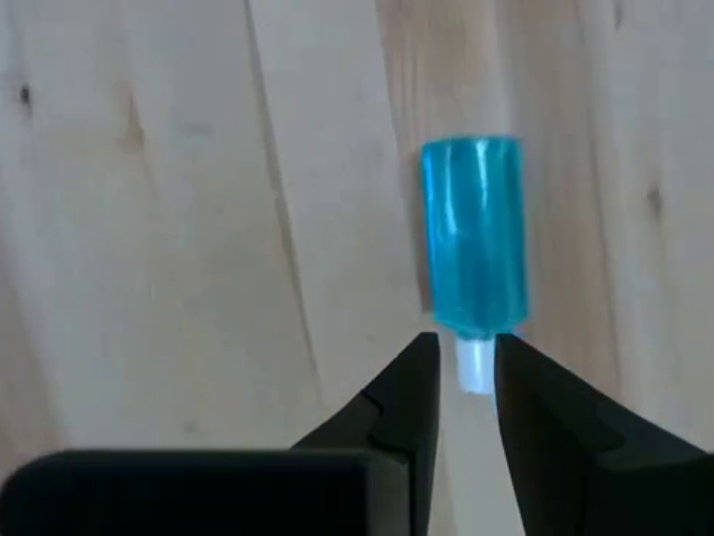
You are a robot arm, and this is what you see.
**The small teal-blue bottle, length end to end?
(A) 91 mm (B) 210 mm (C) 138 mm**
(A) 91 mm

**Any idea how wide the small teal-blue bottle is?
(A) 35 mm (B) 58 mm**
(A) 35 mm

